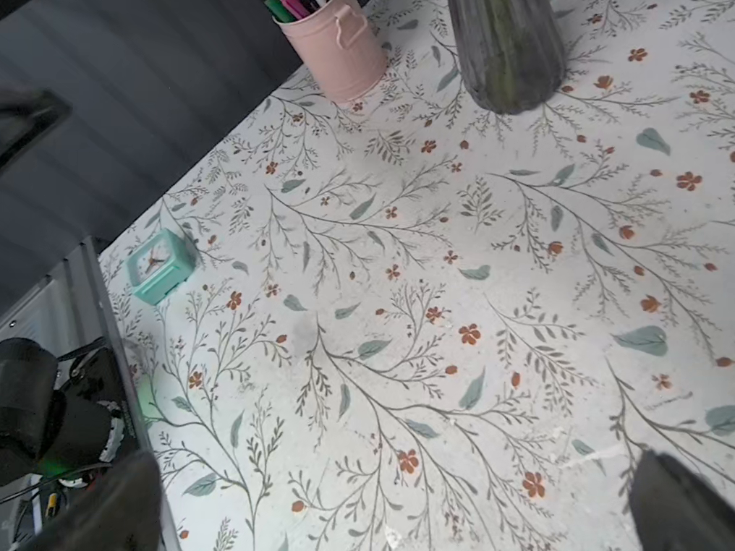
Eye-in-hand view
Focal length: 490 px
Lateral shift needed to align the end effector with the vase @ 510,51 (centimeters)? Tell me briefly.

Laterally, the vase @ 510,51 lies away from the gripper tips by 9.0 cm right.

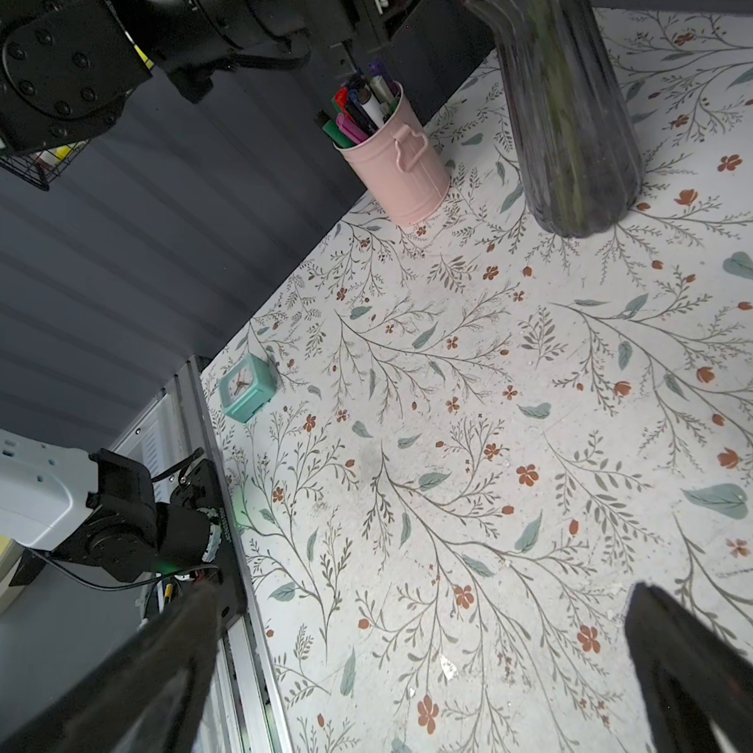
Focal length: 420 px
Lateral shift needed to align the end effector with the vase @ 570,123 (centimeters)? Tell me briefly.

Laterally, the vase @ 570,123 lies away from the gripper tips by 10.2 cm right.

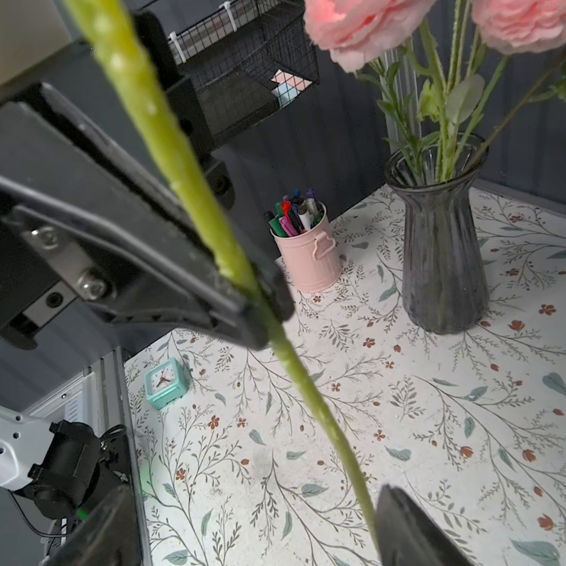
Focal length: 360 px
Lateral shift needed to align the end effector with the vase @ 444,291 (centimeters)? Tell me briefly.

Laterally, the vase @ 444,291 lies away from the gripper tips by 21.8 cm right.

